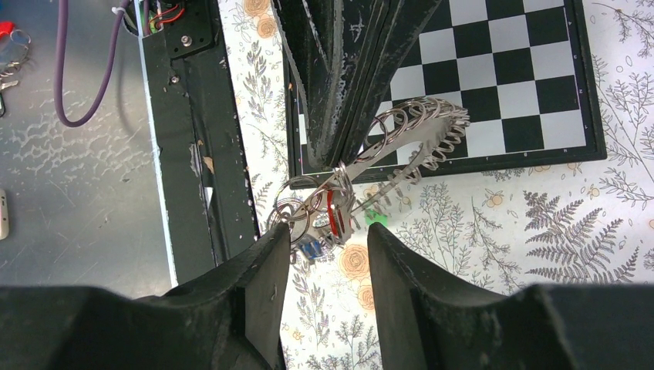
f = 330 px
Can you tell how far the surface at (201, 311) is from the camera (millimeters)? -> 51 mm
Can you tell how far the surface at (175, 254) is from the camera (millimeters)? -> 428 mm
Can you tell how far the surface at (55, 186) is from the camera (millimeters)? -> 486 mm
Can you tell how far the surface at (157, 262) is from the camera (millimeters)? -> 433 mm
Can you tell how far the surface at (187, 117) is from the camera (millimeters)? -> 443 mm
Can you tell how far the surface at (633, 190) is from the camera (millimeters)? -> 320 mm
